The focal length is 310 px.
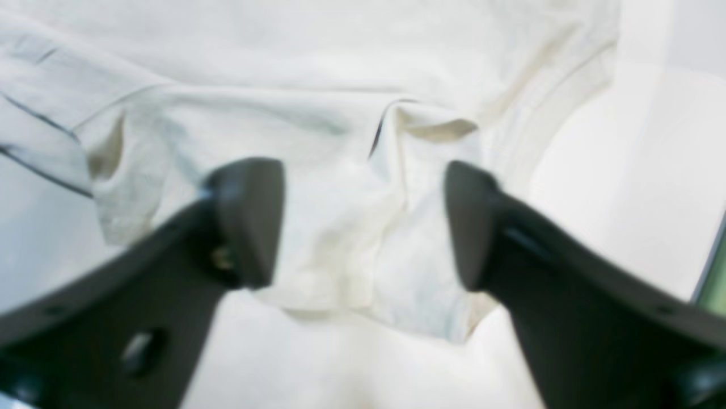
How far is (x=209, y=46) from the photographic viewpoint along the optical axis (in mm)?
174

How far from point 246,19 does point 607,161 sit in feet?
0.776

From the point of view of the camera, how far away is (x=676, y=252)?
208mm

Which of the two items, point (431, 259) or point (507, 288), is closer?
point (507, 288)

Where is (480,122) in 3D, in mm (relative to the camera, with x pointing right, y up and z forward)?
(69, 49, 185)

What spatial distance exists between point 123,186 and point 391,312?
0.148 metres

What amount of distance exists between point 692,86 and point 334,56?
0.233 m

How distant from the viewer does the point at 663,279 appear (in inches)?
8.21

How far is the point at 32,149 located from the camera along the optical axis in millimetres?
166

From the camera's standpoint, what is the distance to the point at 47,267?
0.174 m

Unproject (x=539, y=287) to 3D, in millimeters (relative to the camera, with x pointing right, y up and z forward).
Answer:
(38, -18, 67)

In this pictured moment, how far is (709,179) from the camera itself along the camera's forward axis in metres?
0.206

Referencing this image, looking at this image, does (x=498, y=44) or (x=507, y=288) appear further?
(x=498, y=44)

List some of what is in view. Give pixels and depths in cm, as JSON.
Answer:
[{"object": "t-shirt", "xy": [351, 226], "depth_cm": 16.7}]

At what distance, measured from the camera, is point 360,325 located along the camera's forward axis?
0.192m

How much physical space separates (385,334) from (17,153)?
235 mm

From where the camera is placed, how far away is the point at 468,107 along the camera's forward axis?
0.599 feet

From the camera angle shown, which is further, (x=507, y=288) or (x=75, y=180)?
(x=75, y=180)
